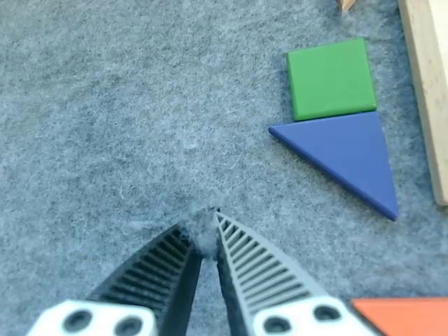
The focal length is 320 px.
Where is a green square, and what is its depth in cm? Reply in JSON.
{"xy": [330, 77], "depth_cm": 14.0}
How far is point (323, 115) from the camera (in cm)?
13.8
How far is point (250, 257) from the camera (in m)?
0.098
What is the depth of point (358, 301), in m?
0.125
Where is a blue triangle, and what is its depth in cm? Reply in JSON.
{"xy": [346, 146], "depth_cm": 13.3}
